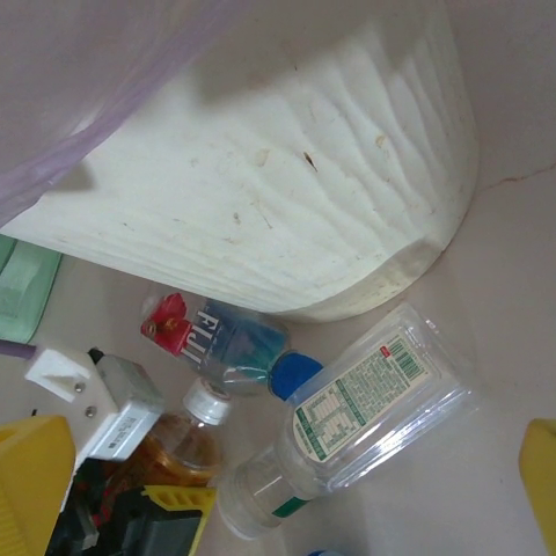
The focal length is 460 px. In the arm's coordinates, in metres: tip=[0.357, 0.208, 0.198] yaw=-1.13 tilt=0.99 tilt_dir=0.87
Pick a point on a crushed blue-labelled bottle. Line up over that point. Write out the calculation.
Crushed blue-labelled bottle: pixel (235, 346)
Where the gripper would land: (485, 458)
Offset right in the picture ≈ -0.129 m
Offset up in the picture ≈ 0.065 m
Picture right, in the arm's axes = (cos(yaw), sin(yaw)) = (cos(-1.13), sin(-1.13)) = (0.427, -0.904)
Picture up, in the arm's axes = (-sin(yaw), cos(yaw)) = (0.904, 0.427)
Move = offset right × picture right + offset up × picture up = -0.129 × (0.427, -0.904) + 0.065 × (0.904, 0.427) = (0.004, 0.144) m
New position = tip + move = (0.357, 0.208) + (0.004, 0.144) = (0.361, 0.352) m
Length of the move = √(0.004² + 0.144²) = 0.144 m
Lined up already (within 0.02 m)? 0.144 ≥ 0.02, so no
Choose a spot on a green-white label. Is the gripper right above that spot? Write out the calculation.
Green-white label: pixel (333, 416)
Where the gripper would land: (485, 458)
Offset right in the picture ≈ -0.058 m
Offset up in the picture ≈ 0.020 m
Picture right, in the arm's axes = (cos(yaw), sin(yaw)) = (cos(-1.13), sin(-1.13)) = (0.427, -0.904)
Picture up, in the arm's axes = (-sin(yaw), cos(yaw)) = (0.904, 0.427)
Move = offset right × picture right + offset up × picture up = -0.058 × (0.427, -0.904) + 0.020 × (0.904, 0.427) = (-0.007, 0.061) m
New position = tip + move = (0.357, 0.208) + (-0.007, 0.061) = (0.350, 0.269) m
Length of the move = √((-0.007)² + 0.061²) = 0.061 m
Lined up (within 0.02 m)? 0.061 ≥ 0.02, so no
